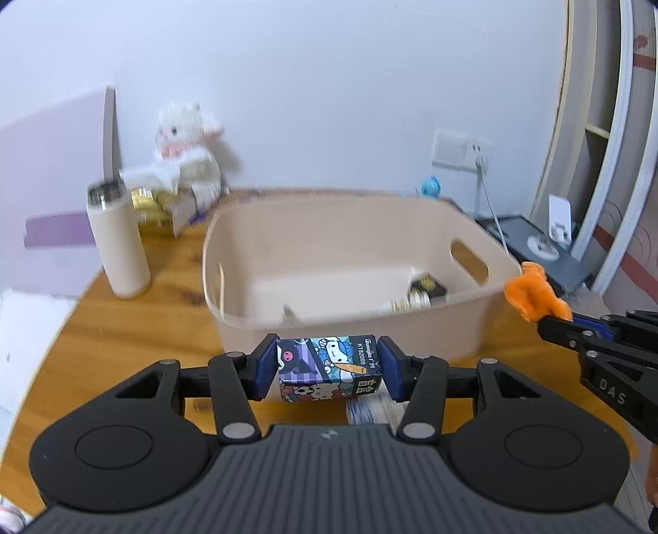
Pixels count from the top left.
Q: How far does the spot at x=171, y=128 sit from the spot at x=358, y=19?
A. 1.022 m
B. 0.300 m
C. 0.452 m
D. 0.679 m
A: C. 0.452 m
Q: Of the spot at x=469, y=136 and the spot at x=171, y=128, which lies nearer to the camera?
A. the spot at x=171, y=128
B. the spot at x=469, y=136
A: A. the spot at x=171, y=128
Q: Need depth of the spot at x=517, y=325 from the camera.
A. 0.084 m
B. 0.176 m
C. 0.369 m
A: C. 0.369 m
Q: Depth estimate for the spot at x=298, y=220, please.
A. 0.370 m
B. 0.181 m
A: A. 0.370 m
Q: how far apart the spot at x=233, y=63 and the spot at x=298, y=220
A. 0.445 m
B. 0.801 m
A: A. 0.445 m
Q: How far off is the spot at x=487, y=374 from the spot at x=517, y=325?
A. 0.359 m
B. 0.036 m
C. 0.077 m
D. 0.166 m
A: A. 0.359 m
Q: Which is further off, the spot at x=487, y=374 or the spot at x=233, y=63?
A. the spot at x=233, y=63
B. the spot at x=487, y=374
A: A. the spot at x=233, y=63
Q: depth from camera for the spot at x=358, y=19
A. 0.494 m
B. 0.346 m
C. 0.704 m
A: A. 0.494 m
